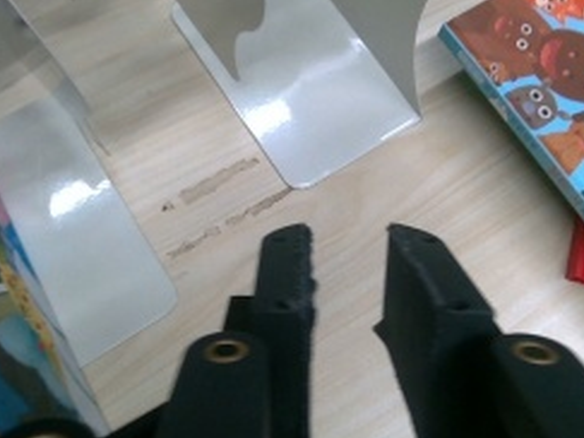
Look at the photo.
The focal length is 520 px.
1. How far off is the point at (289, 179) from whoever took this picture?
27.7 centimetres.
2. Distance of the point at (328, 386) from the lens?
24.7 centimetres.
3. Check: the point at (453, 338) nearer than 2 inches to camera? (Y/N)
N.
